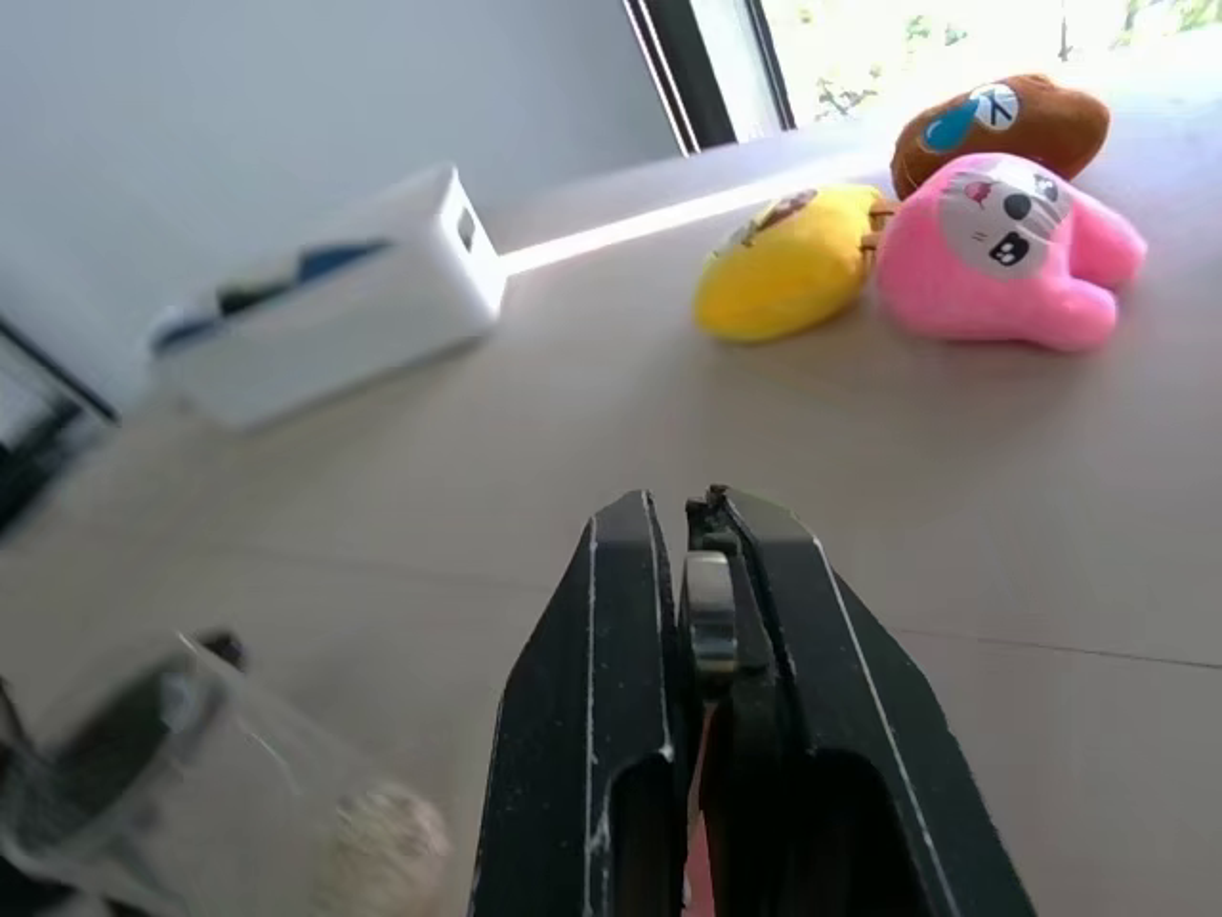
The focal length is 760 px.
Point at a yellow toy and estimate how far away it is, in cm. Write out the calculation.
Location: (787, 272)
Edges: (695, 314), (872, 225)
Apparent span = √((872 − 695)² + (314 − 225)²) = 198 px
Actual span ≈ 9.4 cm
Depth = focal length × actual span / apparent span = 760 × 9.4 / 198 = 36.1 cm
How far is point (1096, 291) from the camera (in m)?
0.28
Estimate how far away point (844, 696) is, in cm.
6.0
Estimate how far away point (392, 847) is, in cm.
23.9
